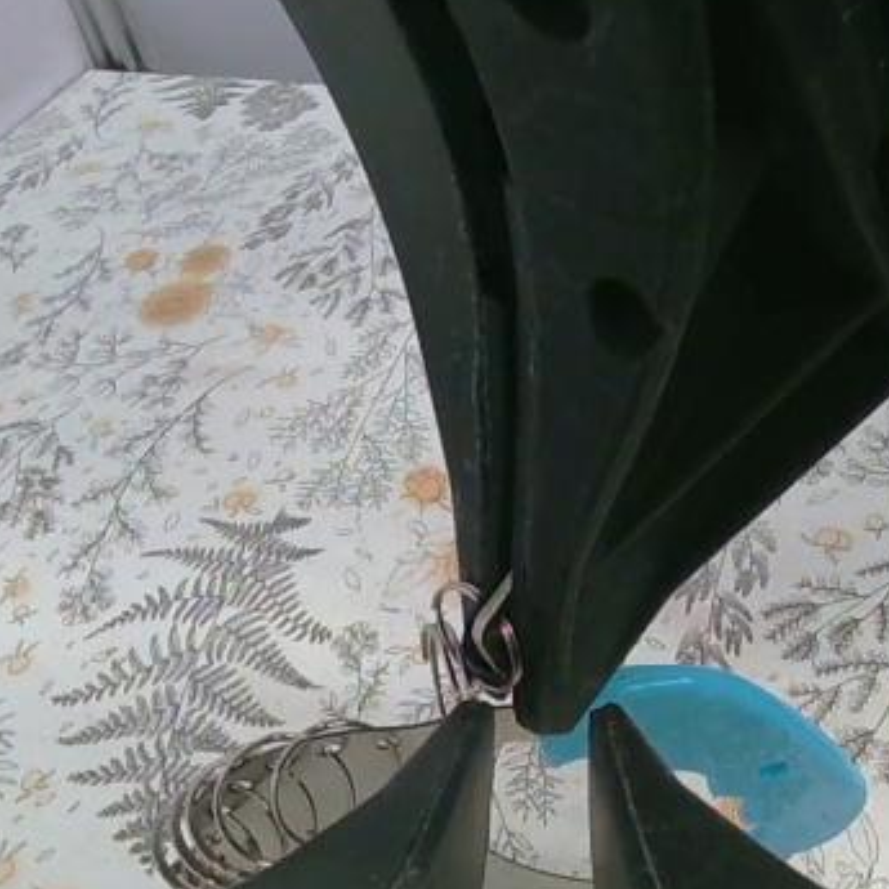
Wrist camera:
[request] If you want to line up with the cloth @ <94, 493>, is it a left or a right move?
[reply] Left.
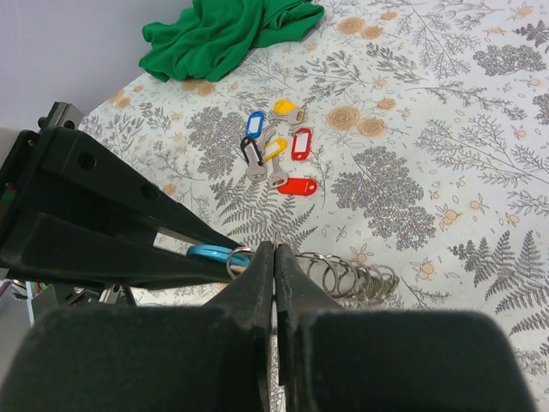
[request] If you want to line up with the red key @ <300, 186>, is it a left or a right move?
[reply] Right.
